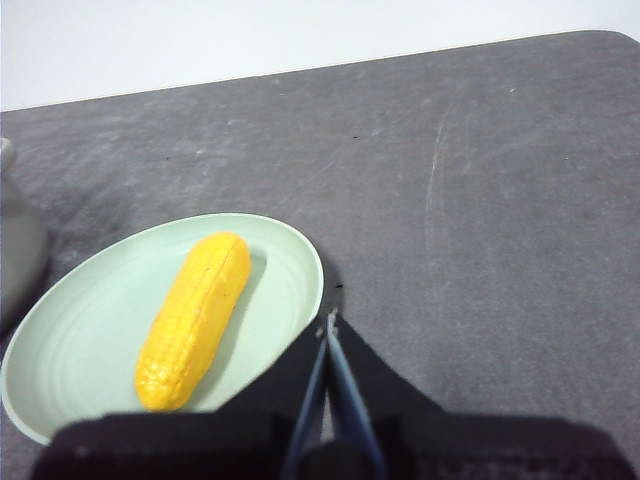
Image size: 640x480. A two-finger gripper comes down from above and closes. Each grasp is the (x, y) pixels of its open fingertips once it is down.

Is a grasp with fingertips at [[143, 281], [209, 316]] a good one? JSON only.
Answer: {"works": false, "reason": "finger_hits_object"}

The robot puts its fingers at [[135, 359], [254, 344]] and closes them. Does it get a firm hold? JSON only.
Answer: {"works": true}

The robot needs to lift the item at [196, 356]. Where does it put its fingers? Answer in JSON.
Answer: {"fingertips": [[146, 332], [261, 319]]}

